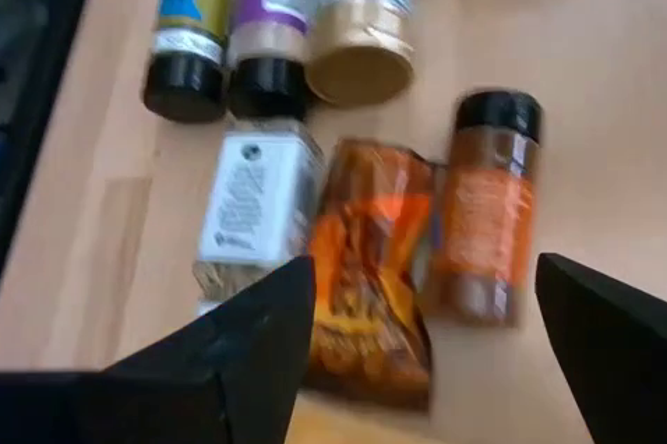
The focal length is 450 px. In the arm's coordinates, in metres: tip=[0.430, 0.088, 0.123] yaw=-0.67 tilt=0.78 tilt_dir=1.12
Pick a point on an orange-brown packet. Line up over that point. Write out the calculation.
Orange-brown packet: at (370, 351)
Where the gripper would land: (457, 331)
Offset right in the picture ≈ -0.038 m
Offset up in the picture ≈ -0.010 m
Picture right, in the arm's axes = (cos(yaw), sin(yaw)) = (cos(-0.67), sin(-0.67)) = (0.784, -0.621)
Picture up, in the arm's axes = (-sin(yaw), cos(yaw)) = (0.621, 0.784)
Move = offset right × picture right + offset up × picture up = -0.038 × (0.784, -0.621) + (-0.010) × (0.621, 0.784) = (-0.036, 0.016) m
Goal = tip + move = (0.430, 0.088) + (-0.036, 0.016) = (0.394, 0.104) m
Length of the move = √((-0.036)² + 0.016²) = 0.039 m
Lined up before moving (within 0.02 m)? 0.039 ≥ 0.02, so no
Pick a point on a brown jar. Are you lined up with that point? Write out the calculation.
Brown jar: at (475, 289)
Where the gripper would land: (457, 331)
Offset right in the picture ≈ 0.010 m
Offset up in the picture ≈ 0.013 m
Picture right, in the arm's axes = (cos(yaw), sin(yaw)) = (cos(-0.67), sin(-0.67)) = (0.784, -0.621)
Picture up, in the arm's axes = (-sin(yaw), cos(yaw)) = (0.621, 0.784)
Move = offset right × picture right + offset up × picture up = 0.010 × (0.784, -0.621) + 0.013 × (0.621, 0.784) = (0.016, 0.004) m
Goal = tip + move = (0.430, 0.088) + (0.016, 0.004) = (0.446, 0.092) m
Length of the move = √(0.016² + 0.004²) = 0.016 m
Lined up (within 0.02 m)? 0.016 < 0.02, so yes
